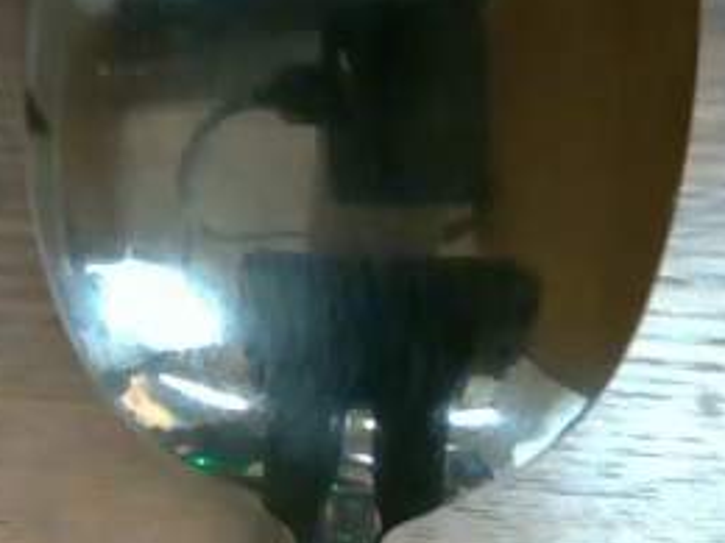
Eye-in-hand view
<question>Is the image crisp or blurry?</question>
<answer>Blurry</answer>
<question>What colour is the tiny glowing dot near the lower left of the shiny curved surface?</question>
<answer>Green</answer>
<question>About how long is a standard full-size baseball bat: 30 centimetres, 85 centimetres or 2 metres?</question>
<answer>About 85 centimetres</answer>
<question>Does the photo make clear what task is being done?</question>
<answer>No, it isn't clear</answer>
<question>Checking: how far is the spot at x=428, y=40 from my camera right now, in metres? Answer in a sentence.</question>
<answer>From the viewpoint of this photo, the spot at x=428, y=40 is 0.063 m away.</answer>
